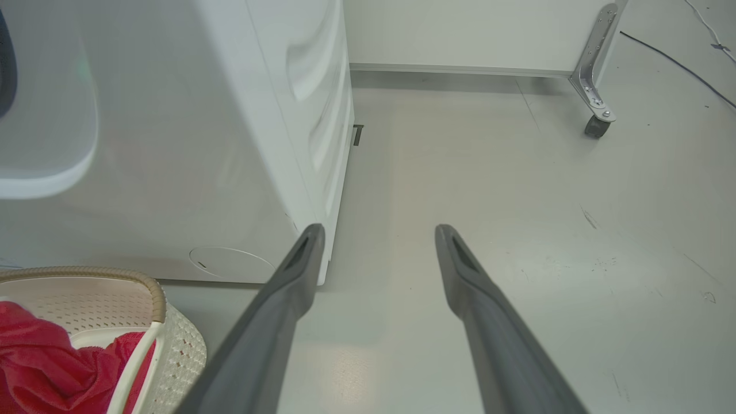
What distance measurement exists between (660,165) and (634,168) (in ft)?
0.219

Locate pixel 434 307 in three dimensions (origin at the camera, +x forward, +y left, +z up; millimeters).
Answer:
(424, -101, -150)

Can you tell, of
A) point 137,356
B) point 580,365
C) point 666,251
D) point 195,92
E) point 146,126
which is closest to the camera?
point 195,92

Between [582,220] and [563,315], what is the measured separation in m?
0.207

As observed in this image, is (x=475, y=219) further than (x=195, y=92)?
Yes

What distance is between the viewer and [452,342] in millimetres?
391

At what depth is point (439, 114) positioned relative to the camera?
753 mm

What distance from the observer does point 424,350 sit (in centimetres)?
38.5

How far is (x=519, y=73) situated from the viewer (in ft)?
2.427

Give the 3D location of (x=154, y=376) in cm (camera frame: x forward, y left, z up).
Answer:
(25.0, 19.6, -15.5)

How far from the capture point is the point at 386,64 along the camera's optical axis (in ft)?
2.470

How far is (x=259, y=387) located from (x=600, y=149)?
2.733ft

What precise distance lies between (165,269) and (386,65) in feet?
2.250

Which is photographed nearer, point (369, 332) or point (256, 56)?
point (256, 56)

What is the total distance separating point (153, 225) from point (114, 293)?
117mm

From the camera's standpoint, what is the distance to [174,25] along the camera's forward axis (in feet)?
0.472

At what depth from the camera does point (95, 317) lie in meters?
0.374

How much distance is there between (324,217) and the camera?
404 mm

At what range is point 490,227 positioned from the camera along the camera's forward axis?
514 millimetres

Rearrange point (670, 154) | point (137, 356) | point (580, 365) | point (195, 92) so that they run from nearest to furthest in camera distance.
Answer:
point (195, 92) → point (137, 356) → point (580, 365) → point (670, 154)

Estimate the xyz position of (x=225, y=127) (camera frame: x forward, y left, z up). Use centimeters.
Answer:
(19.7, 10.0, 5.7)

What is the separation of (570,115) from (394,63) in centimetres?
48.4
